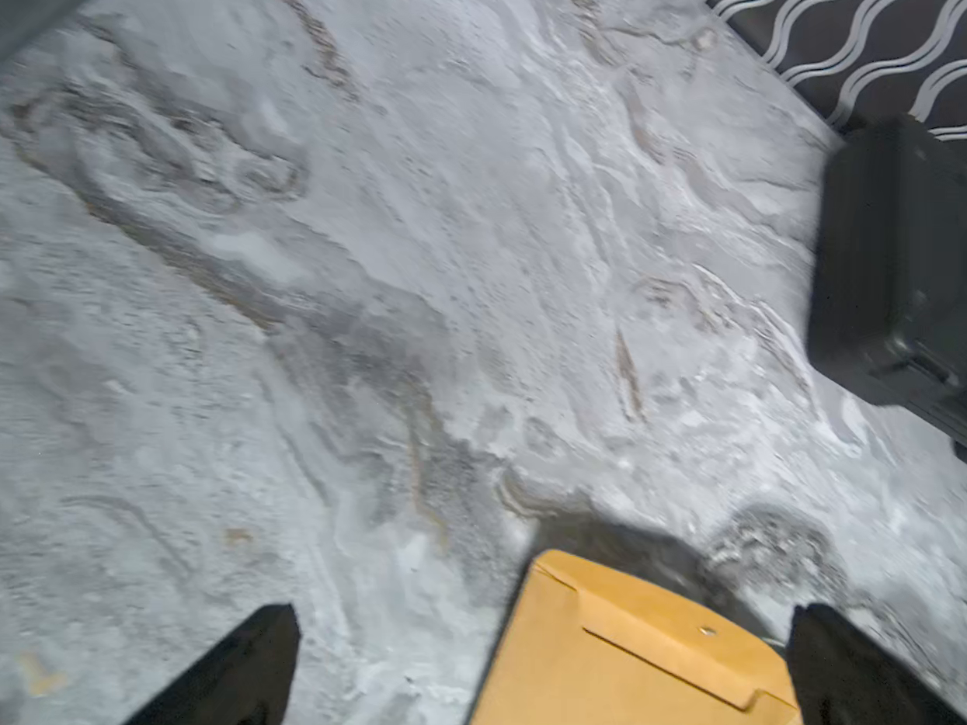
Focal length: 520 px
the tool case @ <946, 319> less than 16 centimetres from the end effector fingertips
(yes/no) No.
